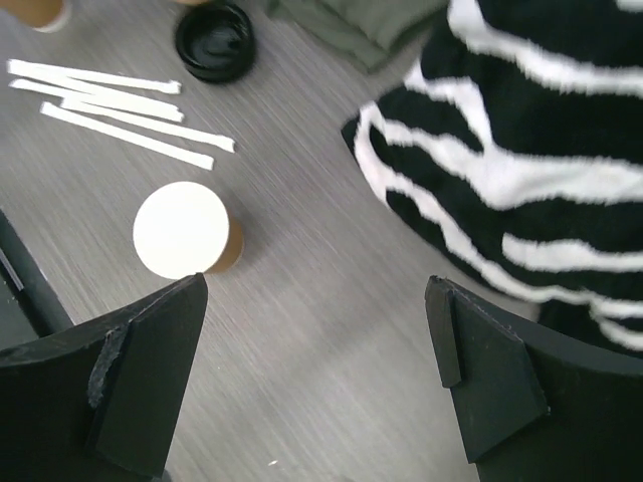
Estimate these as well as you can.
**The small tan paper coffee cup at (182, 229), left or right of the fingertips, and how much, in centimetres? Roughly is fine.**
left: 12 centimetres

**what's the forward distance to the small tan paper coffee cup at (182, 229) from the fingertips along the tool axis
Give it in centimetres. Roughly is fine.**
about 15 centimetres

